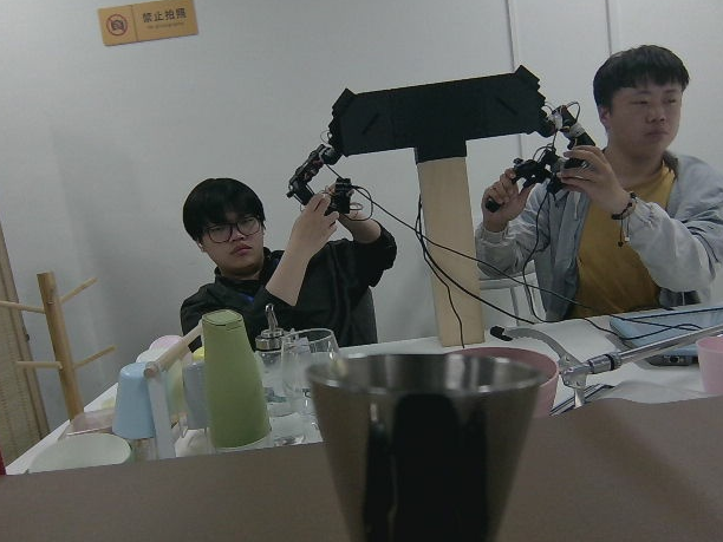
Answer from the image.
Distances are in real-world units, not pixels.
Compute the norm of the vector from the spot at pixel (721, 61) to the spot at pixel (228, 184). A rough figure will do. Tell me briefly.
Approximately 2275 millimetres.
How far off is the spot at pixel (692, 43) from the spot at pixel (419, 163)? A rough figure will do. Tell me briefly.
Close to 1954 millimetres.
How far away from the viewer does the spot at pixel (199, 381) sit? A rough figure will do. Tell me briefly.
702 millimetres from the camera.
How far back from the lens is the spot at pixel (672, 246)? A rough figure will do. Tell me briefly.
Depth: 1109 millimetres.
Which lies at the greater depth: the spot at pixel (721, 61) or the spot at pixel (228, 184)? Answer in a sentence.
The spot at pixel (721, 61) is deeper.
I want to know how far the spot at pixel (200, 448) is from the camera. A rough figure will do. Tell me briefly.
Looks like 683 millimetres.
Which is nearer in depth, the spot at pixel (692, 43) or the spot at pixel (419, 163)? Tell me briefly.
Closer: the spot at pixel (419, 163)
